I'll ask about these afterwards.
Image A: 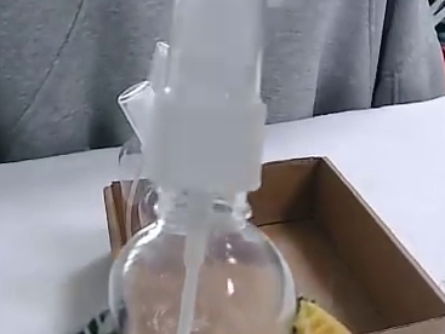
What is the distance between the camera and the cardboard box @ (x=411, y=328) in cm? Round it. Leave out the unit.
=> 25
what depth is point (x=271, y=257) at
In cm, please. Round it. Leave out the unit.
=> 11
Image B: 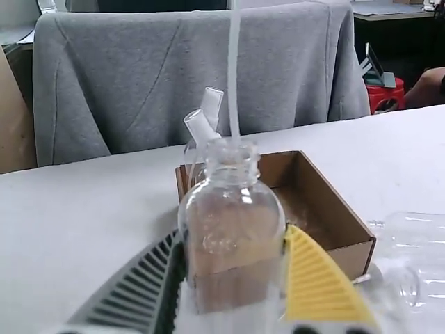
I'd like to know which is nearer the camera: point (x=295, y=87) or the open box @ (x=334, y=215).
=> open box @ (x=334, y=215)
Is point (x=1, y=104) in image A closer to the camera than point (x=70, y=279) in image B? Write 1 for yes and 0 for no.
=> 0
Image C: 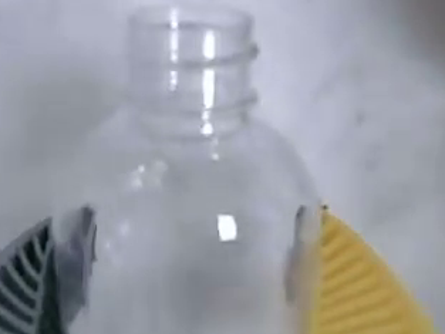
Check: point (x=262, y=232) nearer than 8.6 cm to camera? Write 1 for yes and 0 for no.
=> 0
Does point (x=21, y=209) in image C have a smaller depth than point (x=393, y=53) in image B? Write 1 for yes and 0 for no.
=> 1
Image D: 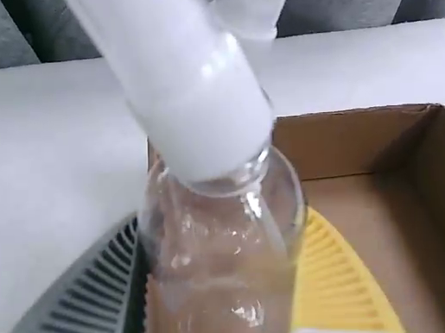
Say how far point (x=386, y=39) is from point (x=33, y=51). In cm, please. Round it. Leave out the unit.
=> 30
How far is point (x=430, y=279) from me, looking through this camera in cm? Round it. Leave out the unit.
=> 19
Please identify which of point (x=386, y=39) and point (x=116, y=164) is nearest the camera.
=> point (x=116, y=164)
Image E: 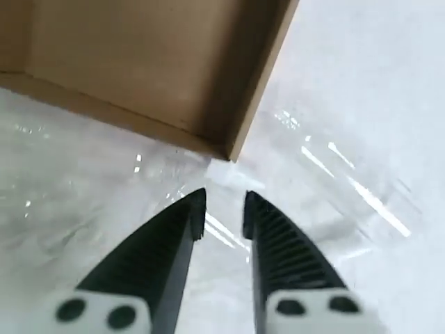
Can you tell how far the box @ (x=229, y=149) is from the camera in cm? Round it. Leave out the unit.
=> 17
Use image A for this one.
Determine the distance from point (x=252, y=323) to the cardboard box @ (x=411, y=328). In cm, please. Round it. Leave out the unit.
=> 17
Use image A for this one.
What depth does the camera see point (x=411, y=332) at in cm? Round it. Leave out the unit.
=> 25
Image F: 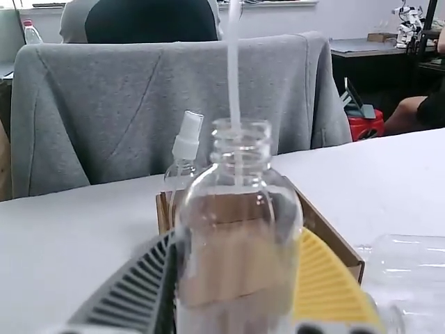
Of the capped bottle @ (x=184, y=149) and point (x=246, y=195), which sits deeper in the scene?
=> capped bottle @ (x=184, y=149)
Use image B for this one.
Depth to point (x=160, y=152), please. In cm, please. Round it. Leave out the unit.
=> 48
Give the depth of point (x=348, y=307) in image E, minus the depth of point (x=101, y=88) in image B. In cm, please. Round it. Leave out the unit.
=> -35
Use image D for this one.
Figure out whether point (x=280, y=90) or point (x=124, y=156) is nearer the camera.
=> point (x=124, y=156)
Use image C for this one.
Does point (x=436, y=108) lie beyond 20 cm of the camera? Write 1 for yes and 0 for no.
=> 0
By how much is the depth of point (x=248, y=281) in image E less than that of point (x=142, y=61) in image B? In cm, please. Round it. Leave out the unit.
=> 18
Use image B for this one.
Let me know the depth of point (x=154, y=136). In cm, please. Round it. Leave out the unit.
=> 47
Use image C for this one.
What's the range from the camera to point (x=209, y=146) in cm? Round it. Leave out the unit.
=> 14
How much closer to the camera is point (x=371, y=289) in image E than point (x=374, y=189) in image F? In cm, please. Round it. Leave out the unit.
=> 18
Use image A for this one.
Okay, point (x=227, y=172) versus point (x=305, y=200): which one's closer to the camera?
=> point (x=227, y=172)
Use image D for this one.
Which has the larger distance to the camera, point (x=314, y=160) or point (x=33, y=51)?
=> point (x=33, y=51)
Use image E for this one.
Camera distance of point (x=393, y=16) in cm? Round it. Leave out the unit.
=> 20
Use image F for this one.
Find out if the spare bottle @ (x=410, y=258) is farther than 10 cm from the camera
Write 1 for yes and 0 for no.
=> 1
